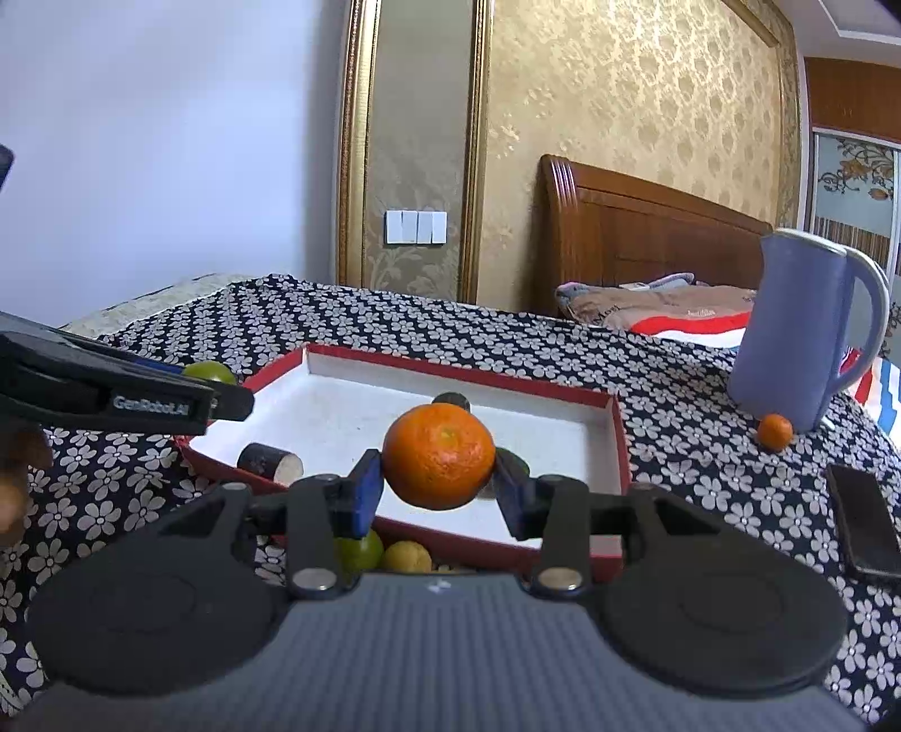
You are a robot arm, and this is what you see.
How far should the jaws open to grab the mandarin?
3.8 cm.
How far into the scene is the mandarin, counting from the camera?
12.9 cm.
